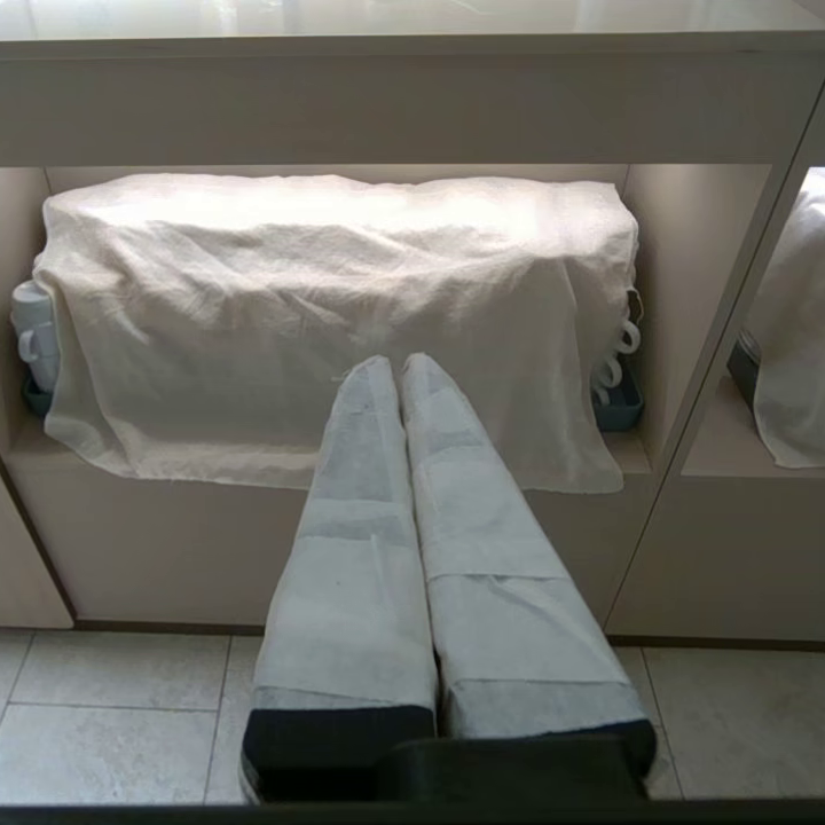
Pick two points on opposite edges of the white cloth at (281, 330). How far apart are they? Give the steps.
Actual span ~ 67.6 cm
Edge pixels: (58, 327), (617, 336)
Span in pixels = sqrt((617 - 58)**2 + (336 - 327)**2) = 559 px
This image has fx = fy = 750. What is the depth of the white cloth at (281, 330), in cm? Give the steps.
Depth = focal length * actual span / span in pixels = 750 * 67.6 / 559 = 90.7 cm
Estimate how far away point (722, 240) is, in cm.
72.9
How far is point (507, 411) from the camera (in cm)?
89.6
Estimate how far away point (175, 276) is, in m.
0.916
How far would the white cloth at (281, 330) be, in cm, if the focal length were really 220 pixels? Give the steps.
Depth = focal length * actual span / span in pixels = 220 * 67.6 / 559 = 26.6 cm
